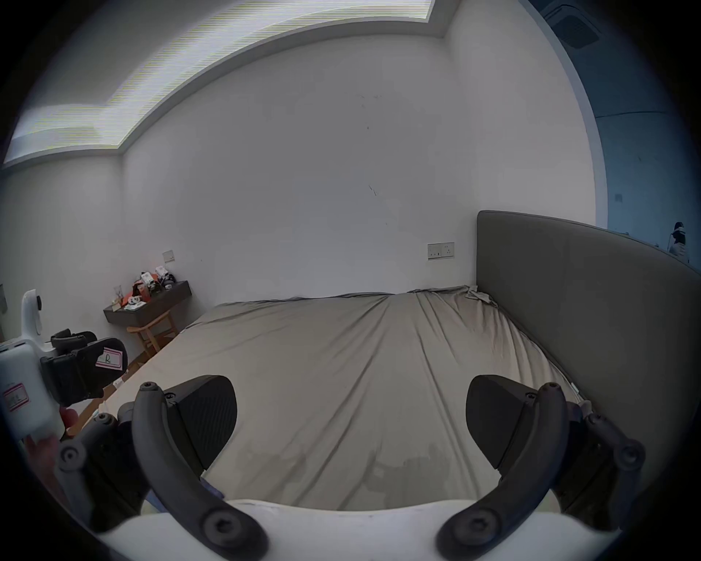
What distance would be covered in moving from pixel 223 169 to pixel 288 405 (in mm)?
1468

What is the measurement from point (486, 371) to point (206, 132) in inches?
84.33

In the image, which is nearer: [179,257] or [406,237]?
[406,237]

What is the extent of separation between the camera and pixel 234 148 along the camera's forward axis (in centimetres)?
108.5

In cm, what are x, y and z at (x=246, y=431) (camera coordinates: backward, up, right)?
(-47.2, -45.9, -31.7)

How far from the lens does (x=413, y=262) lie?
1.276 m

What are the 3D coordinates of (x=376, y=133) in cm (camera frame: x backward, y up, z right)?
(-102.2, 87.0, 15.5)

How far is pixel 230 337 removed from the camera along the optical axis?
1.003m

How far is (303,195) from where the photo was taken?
1.182 m

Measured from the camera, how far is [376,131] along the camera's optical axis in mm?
1017

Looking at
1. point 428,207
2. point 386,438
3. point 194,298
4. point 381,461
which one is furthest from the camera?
point 194,298

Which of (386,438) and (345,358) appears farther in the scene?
(345,358)

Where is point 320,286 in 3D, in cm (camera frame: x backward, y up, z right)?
(-138.0, -3.6, -20.1)

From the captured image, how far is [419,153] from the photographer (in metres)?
1.041

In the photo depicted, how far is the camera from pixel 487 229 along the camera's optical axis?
3.279 feet

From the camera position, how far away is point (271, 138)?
1.061 meters

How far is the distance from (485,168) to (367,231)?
2.889 ft

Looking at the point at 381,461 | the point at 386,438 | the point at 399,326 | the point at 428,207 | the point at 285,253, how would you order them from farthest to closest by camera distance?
1. the point at 285,253
2. the point at 428,207
3. the point at 399,326
4. the point at 386,438
5. the point at 381,461

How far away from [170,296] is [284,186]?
1251 mm

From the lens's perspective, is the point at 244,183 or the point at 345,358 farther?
the point at 244,183

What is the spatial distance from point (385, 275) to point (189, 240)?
1551 millimetres

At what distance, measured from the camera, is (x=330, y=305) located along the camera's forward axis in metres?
1.280

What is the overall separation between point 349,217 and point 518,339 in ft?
3.613
